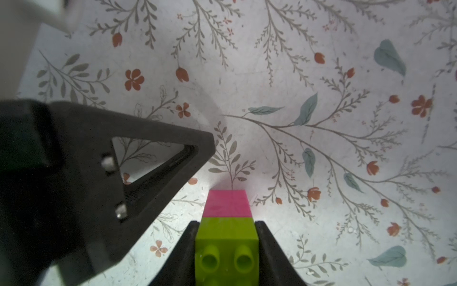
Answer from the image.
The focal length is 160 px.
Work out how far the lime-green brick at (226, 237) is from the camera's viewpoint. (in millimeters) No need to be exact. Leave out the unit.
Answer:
78
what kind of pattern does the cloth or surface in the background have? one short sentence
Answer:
it has a floral print with thin leafy stems, small reddish flowers and grey-green leaves.
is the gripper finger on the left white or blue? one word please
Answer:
black
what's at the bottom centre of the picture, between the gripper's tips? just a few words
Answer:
green and pink toy bricks
